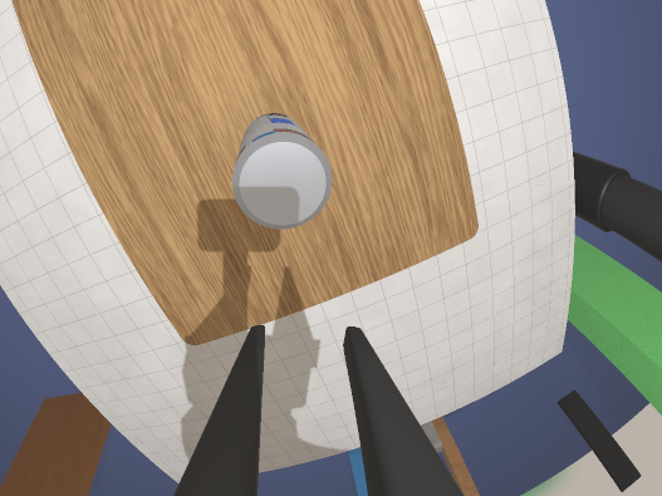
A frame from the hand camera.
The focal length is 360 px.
**Question:** Given the gripper's current pointing direction, how far ahead of the fingertips is the can? Roughly is fine.
**Answer:** 9 centimeters forward.

**Question:** Given the gripper's current pointing direction, how far ahead of the fingertips is the spot at pixel [450, 368]? Roughly is fine.
**Answer:** 23 centimeters forward.

**Question:** Given the gripper's current pointing direction, how far ahead of the fingertips is the spot at pixel [52, 264]? Roughly is fine.
**Answer:** 21 centimeters forward.

**Question:** Please say if the spot at pixel [450, 368] is on the left or right of the tool.
**Answer:** It's right for the spot at pixel [450, 368].

